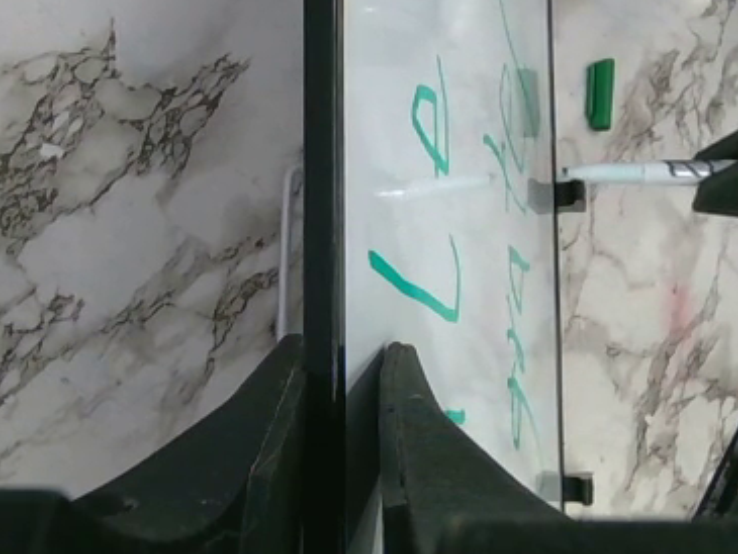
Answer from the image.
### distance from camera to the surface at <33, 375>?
28 centimeters.

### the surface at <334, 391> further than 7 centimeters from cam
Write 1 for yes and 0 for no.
1

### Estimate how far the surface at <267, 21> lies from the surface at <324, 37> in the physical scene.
23 centimeters.

